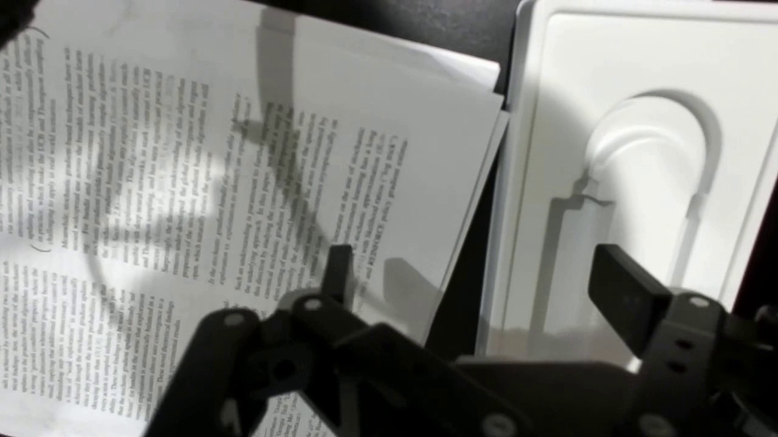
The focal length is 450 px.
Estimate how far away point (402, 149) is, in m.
0.171
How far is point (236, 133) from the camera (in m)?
0.171
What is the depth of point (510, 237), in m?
0.176
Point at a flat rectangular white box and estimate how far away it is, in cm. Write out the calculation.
Position in the image: (643, 54)
Endpoints: (499, 164), (754, 195)
Apparent size = √((754 - 499)² + (195 - 164)²) = 257 px
Physical size ≈ 9.5 cm
Distance = focal length × physical size / apparent size = 450 × 9.5 / 257 = 16.6 cm
